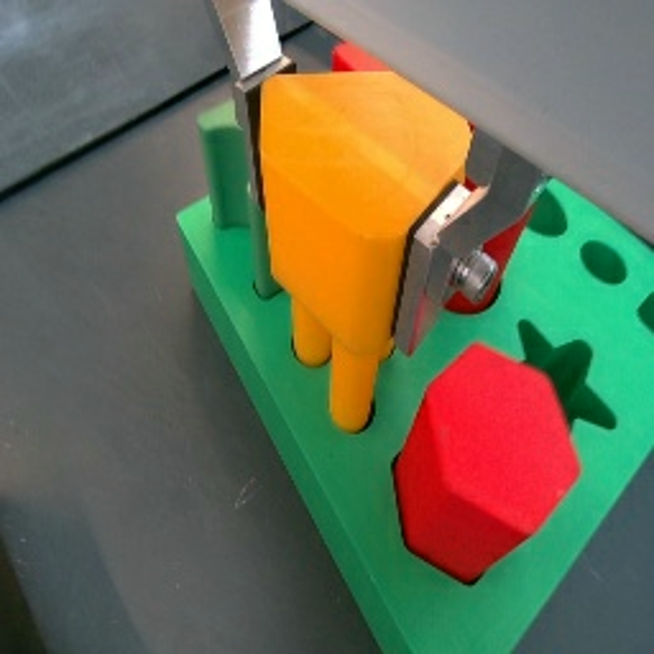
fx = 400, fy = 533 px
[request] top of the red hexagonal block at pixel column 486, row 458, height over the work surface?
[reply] 0.101 metres.
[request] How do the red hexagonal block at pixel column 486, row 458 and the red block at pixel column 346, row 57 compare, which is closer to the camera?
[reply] The red hexagonal block.
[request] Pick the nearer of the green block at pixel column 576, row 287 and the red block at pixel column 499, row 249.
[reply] The red block.
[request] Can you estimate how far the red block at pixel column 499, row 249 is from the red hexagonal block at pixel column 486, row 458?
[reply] 0.093 metres.
